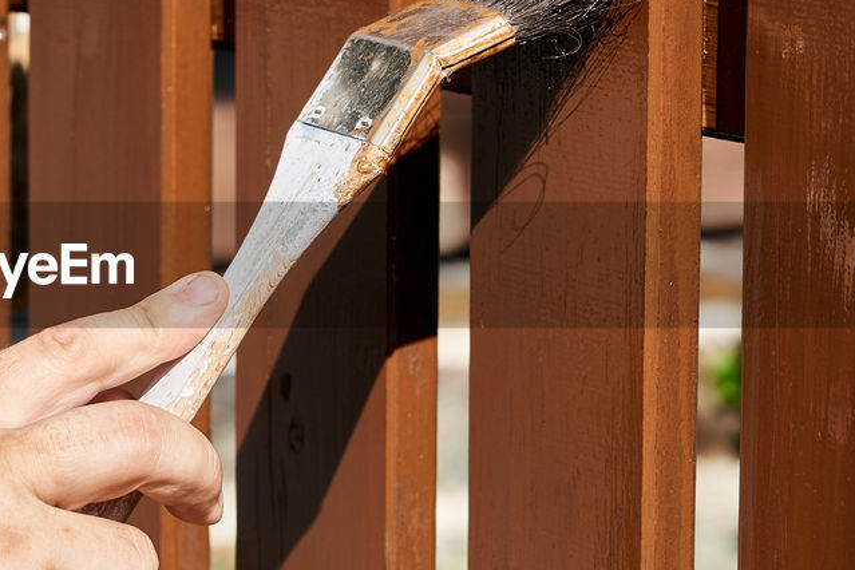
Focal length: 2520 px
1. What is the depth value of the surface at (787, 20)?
Roughly 65.1 cm.
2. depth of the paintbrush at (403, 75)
I'd say 66.5 cm.
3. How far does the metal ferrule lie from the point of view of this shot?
The camera is 66.8 cm from the metal ferrule.
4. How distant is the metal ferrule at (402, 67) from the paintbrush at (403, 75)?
About 0.3 cm.
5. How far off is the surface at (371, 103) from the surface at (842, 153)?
That's roughly 12.3 cm.
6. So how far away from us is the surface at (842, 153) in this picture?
The surface at (842, 153) sits about 64.0 cm away.
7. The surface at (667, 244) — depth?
67.6 cm, roughly.
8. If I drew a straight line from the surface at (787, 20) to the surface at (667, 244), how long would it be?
About 6.8 cm, straight-line.
